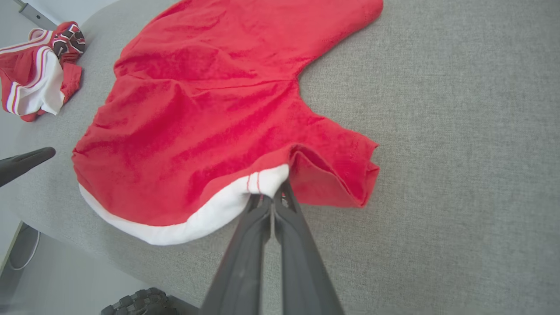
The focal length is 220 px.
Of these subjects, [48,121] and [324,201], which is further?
[48,121]

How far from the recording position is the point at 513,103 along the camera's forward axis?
143 millimetres

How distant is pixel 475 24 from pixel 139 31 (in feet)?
1.38

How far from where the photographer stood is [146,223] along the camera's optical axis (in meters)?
0.19

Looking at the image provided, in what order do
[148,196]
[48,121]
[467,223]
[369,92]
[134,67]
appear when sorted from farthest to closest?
[48,121], [134,67], [148,196], [369,92], [467,223]

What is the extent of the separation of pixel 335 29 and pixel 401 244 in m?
0.18

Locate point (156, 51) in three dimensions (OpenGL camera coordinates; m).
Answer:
(-0.128, 0.110, -0.222)

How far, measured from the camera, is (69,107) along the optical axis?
0.32 meters

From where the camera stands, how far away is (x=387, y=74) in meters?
0.17

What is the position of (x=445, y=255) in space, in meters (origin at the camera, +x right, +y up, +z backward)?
(0.110, -0.065, -0.136)

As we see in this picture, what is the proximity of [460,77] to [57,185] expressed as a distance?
477 millimetres

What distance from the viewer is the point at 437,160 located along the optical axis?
14.8 cm

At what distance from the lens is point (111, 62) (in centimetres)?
31.6

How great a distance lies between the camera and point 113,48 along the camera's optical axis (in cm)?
33.3

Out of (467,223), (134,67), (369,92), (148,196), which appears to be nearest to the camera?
(467,223)

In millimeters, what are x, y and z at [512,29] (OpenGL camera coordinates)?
(189, 102, -159)

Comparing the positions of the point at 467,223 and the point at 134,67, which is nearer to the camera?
the point at 467,223

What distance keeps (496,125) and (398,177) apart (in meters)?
0.08

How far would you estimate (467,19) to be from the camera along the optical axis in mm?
172

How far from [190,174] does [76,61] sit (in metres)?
0.38

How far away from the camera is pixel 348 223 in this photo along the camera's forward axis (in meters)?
0.16

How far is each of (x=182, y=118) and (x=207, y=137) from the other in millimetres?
36

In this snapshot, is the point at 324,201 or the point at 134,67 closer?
the point at 324,201
